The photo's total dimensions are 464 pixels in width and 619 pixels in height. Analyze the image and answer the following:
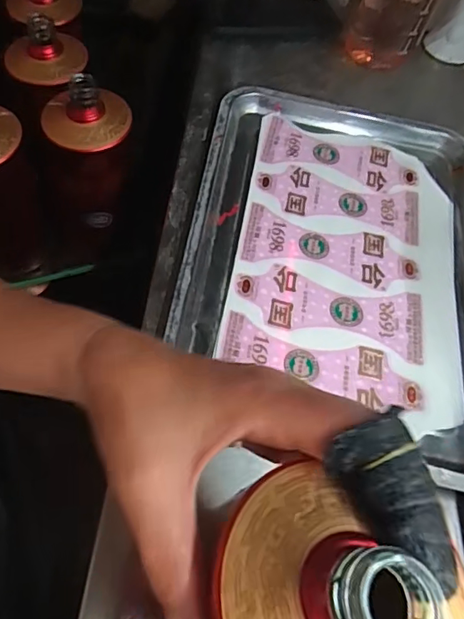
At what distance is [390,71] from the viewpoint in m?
0.578

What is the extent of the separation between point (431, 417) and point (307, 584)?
0.850 feet

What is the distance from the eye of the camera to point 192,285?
0.386 metres

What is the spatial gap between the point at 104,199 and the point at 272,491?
373 mm

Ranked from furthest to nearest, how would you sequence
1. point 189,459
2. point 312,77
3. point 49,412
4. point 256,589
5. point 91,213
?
point 312,77 > point 91,213 > point 49,412 > point 189,459 > point 256,589

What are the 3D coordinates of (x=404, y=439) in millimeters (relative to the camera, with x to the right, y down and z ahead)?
(54, 40, 172)

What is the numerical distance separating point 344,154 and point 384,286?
5.87 inches

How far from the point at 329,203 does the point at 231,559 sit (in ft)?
1.188

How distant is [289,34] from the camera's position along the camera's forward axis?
573mm

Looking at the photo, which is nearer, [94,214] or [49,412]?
[49,412]

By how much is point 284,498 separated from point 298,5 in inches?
24.29

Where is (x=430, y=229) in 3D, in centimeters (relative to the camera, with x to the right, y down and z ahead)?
(17.8, -7.5, 47.1)

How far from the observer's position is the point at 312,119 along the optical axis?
51.3 cm

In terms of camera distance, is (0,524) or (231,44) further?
(231,44)

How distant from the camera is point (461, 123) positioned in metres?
0.557

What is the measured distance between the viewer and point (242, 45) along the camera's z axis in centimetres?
54.1

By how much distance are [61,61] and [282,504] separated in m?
0.443

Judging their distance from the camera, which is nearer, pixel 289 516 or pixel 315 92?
pixel 289 516

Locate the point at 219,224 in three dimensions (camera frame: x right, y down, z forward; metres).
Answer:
(-0.012, -0.075, 0.432)

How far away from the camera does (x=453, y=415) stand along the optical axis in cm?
39.5

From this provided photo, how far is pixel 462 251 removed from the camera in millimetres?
457

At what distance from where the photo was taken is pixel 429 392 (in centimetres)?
40.1

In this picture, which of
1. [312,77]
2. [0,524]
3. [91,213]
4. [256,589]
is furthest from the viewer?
[312,77]
